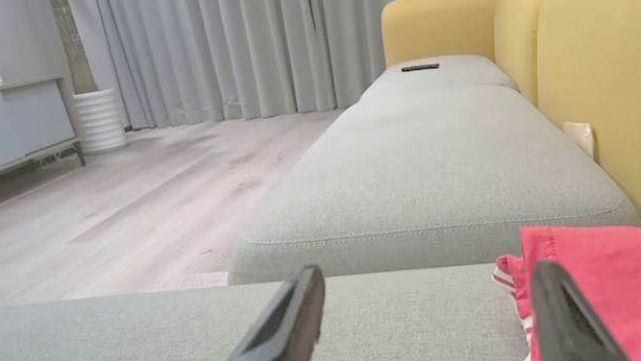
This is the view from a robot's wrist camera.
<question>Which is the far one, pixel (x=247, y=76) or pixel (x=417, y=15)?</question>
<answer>Pixel (x=247, y=76)</answer>
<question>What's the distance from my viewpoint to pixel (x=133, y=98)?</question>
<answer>4.25 metres</answer>
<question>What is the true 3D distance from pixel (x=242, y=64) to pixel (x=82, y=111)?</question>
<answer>1.12 metres</answer>
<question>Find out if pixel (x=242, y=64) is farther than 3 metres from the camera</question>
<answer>Yes</answer>
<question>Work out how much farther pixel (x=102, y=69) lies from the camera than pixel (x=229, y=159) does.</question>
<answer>1.20 metres</answer>
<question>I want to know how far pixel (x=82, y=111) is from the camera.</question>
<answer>3.39 metres</answer>
